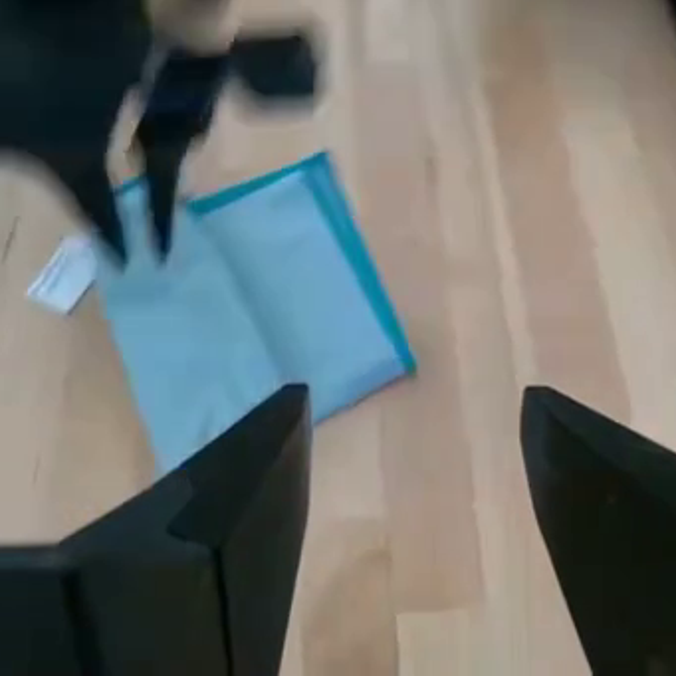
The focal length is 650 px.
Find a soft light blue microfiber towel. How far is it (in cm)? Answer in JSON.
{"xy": [258, 316], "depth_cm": 40.0}
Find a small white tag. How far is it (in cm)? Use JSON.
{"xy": [60, 286], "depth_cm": 41.9}
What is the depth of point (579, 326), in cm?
38.3
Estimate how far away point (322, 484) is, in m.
0.355
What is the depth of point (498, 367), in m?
0.376
